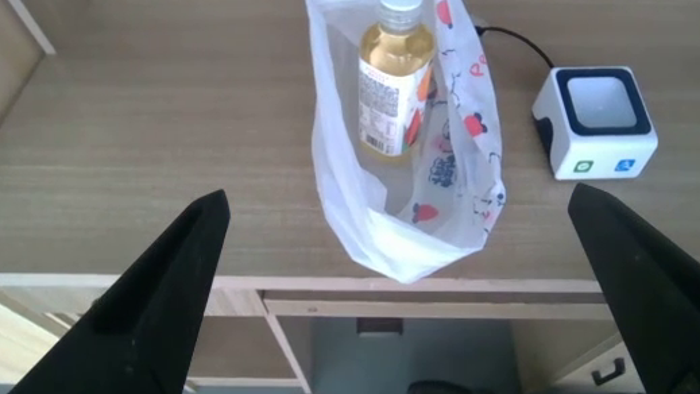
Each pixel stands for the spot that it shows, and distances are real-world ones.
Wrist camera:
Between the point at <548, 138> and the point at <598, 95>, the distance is 6.6cm.
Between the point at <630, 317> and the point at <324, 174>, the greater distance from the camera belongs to the point at <324, 174>.
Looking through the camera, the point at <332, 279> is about 41.7cm away.
